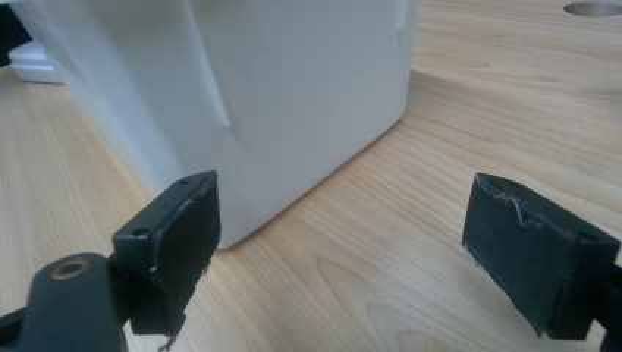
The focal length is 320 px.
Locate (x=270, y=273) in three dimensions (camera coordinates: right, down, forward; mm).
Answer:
(-18, 45, 145)

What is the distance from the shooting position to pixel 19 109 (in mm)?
317

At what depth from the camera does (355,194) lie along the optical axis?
0.17 m

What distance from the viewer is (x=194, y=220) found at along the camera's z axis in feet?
0.26

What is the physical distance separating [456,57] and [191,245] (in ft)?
0.93

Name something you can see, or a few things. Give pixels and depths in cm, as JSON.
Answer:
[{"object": "tub", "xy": [294, 88], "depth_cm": 13.2}]

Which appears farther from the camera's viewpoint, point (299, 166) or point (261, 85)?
point (299, 166)

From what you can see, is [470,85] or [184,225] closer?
[184,225]

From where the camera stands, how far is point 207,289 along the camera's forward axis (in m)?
0.14

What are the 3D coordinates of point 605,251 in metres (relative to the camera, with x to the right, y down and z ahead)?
(0.056, 0.014, 0.060)

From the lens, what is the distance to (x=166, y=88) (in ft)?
0.32

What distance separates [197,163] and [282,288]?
65 millimetres

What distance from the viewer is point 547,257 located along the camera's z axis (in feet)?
0.22

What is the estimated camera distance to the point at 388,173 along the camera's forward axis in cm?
18.3

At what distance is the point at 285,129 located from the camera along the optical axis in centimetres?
13.9

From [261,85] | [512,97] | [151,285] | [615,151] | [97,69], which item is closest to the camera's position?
[151,285]

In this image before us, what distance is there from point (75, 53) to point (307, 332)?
11.8 cm
